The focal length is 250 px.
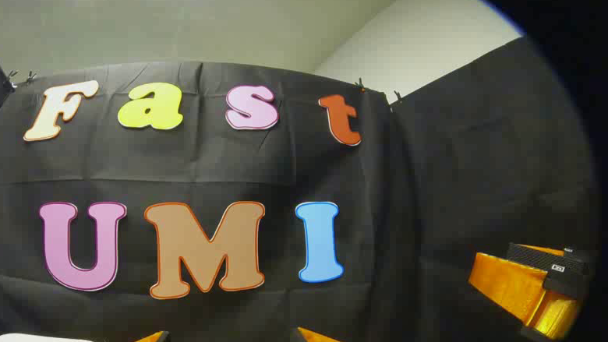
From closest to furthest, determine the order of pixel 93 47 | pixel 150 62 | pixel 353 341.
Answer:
pixel 353 341, pixel 150 62, pixel 93 47

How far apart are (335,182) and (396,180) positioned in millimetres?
235

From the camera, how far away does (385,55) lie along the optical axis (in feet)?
4.42

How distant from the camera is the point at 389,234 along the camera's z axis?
76.4 centimetres

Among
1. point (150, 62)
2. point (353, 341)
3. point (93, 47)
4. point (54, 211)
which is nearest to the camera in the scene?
point (54, 211)

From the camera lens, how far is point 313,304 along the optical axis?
639mm

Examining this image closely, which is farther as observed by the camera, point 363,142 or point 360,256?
point 363,142

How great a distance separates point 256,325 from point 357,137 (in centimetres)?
79.7

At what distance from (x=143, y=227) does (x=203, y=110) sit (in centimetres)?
48.1

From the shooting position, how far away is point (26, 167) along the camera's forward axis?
412 mm

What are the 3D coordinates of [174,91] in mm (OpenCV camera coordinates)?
(-428, -345, 754)

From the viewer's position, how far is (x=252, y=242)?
64.6cm

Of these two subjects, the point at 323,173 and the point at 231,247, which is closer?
the point at 231,247

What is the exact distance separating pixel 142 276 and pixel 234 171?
17.03 inches

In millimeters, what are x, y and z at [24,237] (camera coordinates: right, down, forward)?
(-800, 179, 337)

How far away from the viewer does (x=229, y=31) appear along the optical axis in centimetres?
169.6

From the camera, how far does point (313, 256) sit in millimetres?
690

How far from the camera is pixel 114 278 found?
17.53 inches

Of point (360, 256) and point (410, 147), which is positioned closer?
point (360, 256)

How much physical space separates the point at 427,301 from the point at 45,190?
1.29 m

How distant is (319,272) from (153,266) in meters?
0.48

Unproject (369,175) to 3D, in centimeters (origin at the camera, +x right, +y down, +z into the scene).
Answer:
(22.9, 1.1, 83.5)

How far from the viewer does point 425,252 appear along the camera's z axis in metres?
0.72
